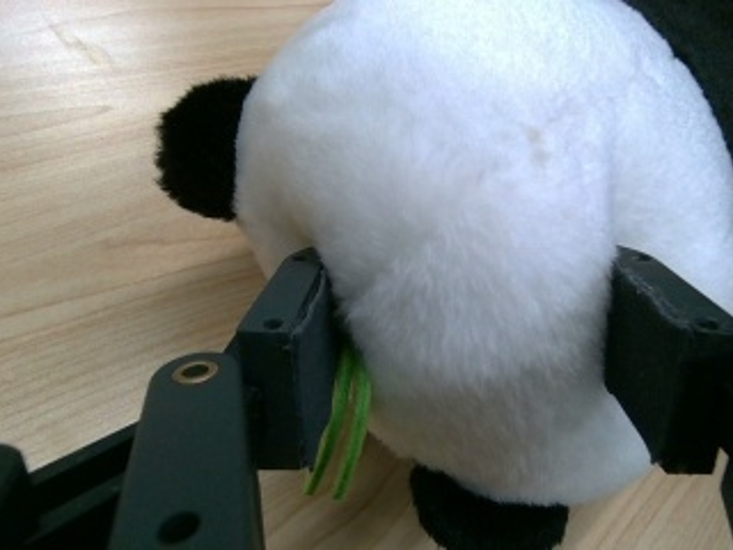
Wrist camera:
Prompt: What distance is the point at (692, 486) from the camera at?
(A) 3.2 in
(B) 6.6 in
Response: B

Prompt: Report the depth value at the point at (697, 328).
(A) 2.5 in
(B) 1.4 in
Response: A

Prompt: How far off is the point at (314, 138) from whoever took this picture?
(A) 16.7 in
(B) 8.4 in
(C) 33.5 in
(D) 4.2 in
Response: D

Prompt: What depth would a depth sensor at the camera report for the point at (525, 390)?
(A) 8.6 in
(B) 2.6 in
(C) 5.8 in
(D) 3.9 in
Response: D

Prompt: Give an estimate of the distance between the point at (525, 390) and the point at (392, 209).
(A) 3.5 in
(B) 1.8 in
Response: B

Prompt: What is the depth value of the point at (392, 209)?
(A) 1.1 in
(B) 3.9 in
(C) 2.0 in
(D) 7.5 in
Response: B

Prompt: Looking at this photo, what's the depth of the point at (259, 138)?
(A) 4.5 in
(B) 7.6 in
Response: A

